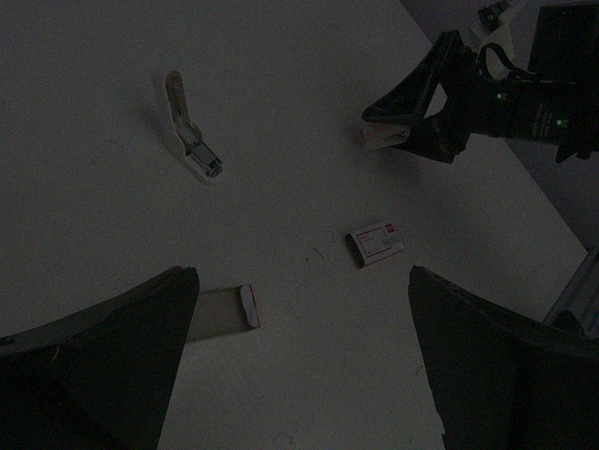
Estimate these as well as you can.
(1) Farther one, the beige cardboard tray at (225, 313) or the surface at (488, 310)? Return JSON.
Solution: {"result": "beige cardboard tray at (225, 313)"}
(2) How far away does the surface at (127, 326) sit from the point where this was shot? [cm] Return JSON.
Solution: {"result_cm": 9.3}
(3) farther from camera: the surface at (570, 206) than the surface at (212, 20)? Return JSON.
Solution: {"result": true}
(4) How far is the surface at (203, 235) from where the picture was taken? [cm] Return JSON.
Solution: {"result_cm": 32.8}
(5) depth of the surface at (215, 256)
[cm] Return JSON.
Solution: {"result_cm": 32.5}
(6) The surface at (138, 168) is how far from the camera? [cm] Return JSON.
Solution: {"result_cm": 32.7}
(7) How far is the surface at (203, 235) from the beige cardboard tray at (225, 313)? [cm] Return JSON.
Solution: {"result_cm": 7.2}
